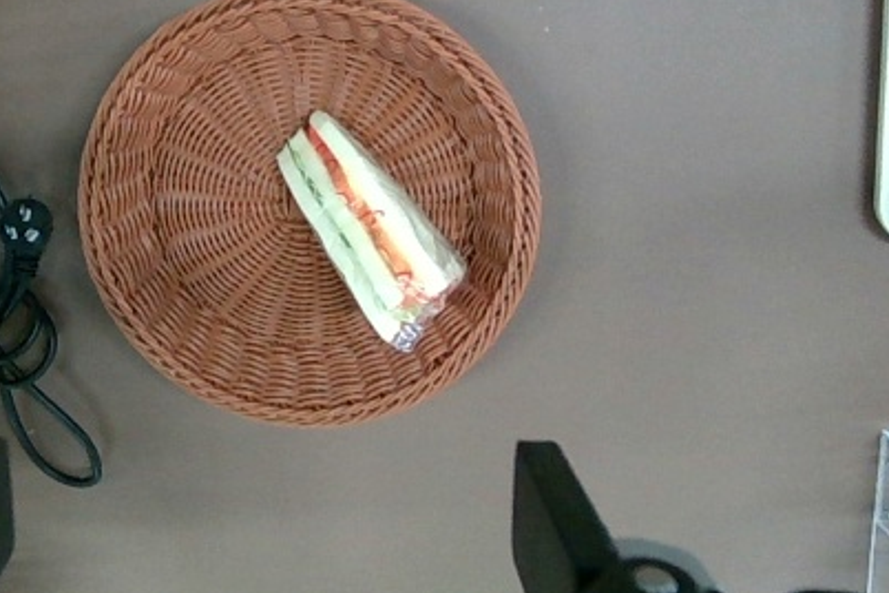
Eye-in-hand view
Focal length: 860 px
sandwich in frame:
yes
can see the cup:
no
